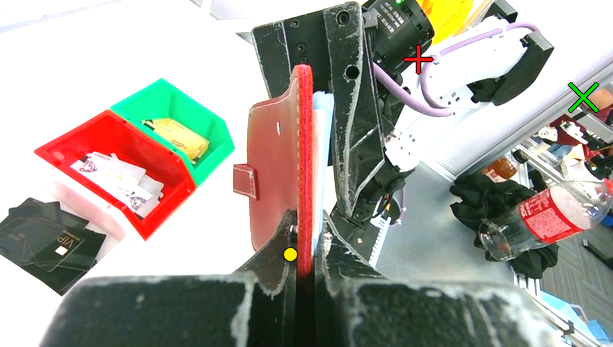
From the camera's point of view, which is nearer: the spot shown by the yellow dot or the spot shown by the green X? the spot shown by the yellow dot
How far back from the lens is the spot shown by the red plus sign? 35.3 centimetres
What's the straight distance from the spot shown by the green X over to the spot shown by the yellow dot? 87.8 centimetres
